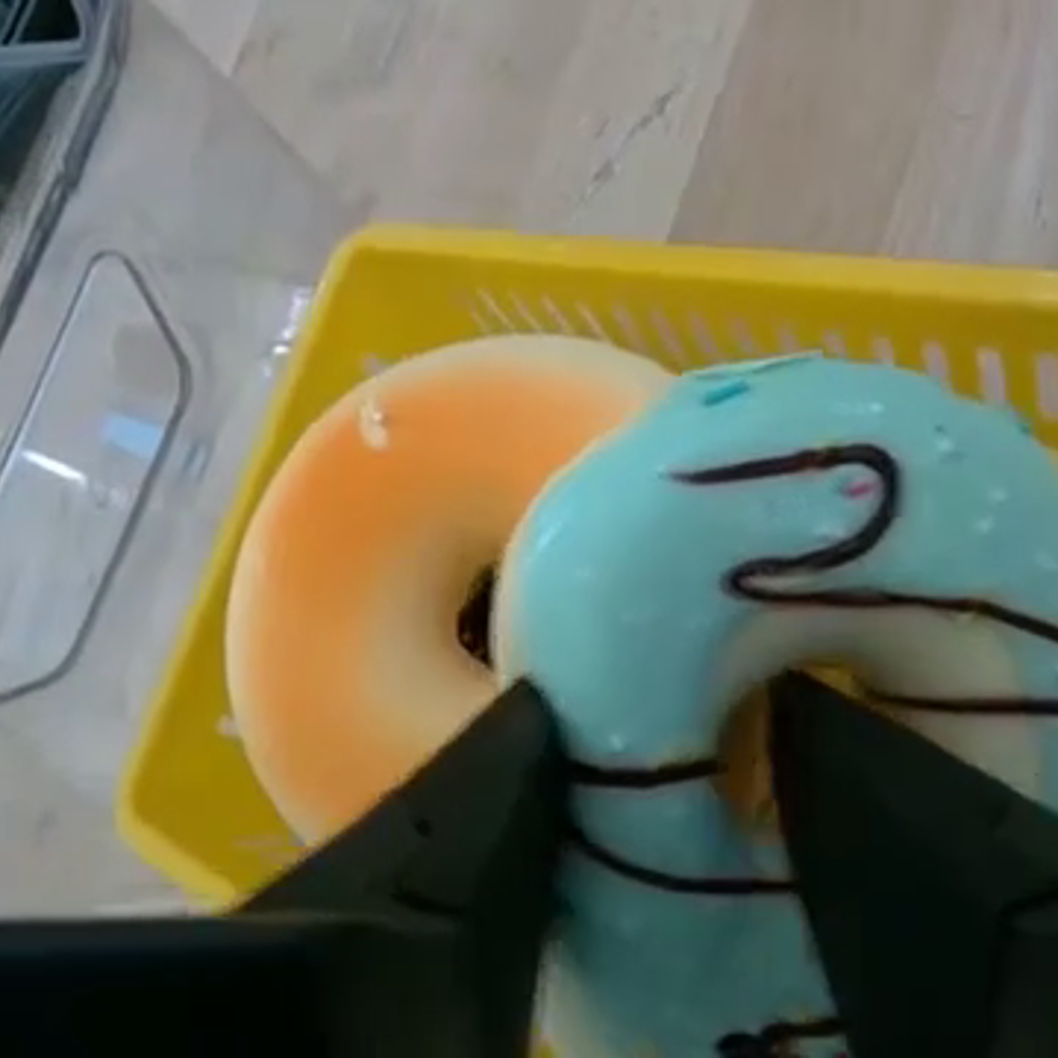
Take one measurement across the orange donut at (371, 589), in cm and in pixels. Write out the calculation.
Physical size ≈ 7.1 cm
Opposite edges: (268, 791), (521, 336)
Size in the image = √((521 - 268)² + (791 - 336)²) = 521 px
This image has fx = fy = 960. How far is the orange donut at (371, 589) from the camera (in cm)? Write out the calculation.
Distance from the camera = focal length × physical size / size in the image = 960 × 7.1 / 521 = 13.1 cm
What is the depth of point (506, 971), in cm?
7.1
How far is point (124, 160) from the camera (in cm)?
32.6
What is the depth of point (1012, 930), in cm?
5.7
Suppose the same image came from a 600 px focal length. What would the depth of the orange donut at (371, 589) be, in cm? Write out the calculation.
Distance from the camera = focal length × physical size / size in the image = 600 × 7.1 / 521 = 8.2 cm
